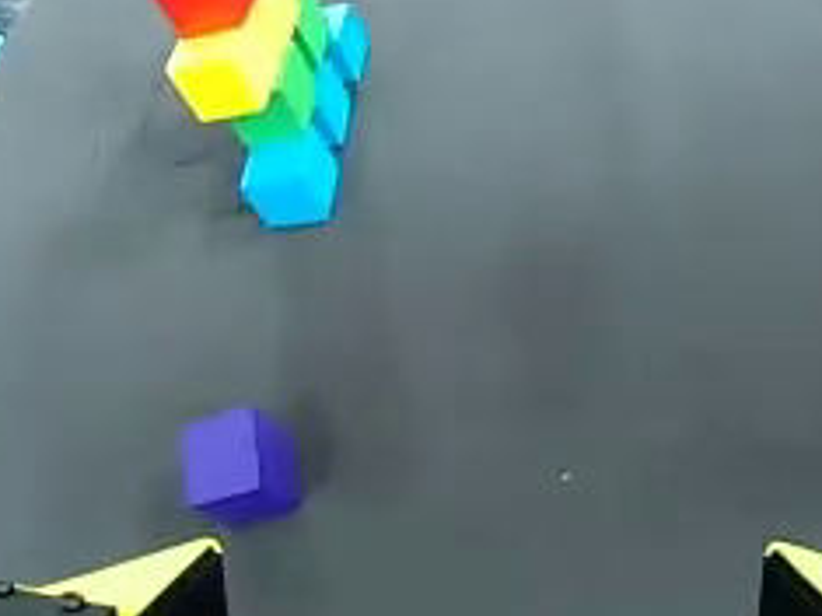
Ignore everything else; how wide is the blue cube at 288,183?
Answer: I'd estimate 4.0cm.
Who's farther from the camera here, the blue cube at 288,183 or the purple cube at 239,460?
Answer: The blue cube is further.
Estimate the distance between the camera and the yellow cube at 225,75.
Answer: 25.2cm, roughly.
